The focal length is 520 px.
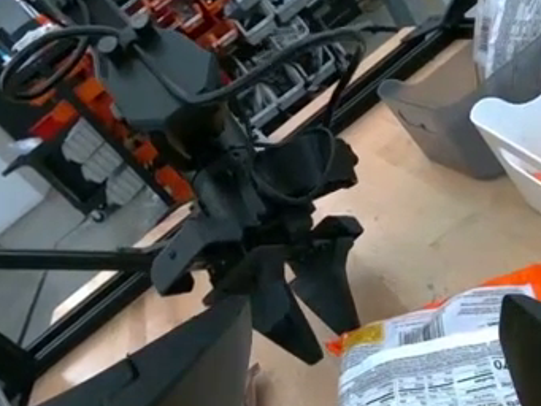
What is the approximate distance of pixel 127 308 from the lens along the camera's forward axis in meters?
0.68

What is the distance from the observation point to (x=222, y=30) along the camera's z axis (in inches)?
86.07

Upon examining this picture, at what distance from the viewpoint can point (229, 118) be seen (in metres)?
0.37

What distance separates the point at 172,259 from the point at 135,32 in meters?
0.14

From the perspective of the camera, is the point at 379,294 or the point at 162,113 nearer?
the point at 162,113

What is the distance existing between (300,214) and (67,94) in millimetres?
2413

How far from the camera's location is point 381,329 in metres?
0.31

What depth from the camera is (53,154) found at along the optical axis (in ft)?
13.49

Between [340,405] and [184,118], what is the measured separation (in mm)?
193

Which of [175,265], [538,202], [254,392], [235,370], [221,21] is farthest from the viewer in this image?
[221,21]

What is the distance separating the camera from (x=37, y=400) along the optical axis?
64.1 cm

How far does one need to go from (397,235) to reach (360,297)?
2.66 inches

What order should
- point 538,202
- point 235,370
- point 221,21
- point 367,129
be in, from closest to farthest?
point 235,370, point 538,202, point 367,129, point 221,21

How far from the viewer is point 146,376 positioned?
69 millimetres

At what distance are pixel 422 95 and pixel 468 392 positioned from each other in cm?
32.6

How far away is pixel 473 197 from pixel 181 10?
1.99 metres

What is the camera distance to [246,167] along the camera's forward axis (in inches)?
13.79

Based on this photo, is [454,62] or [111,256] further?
[111,256]

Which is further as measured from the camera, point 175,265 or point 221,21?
point 221,21

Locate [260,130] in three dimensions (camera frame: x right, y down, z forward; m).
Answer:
(-0.035, -0.312, 2.275)

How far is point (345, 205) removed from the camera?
527 mm

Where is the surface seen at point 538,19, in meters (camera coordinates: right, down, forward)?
(0.211, -0.144, 0.388)

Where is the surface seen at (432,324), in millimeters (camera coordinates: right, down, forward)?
(94, 70, 287)
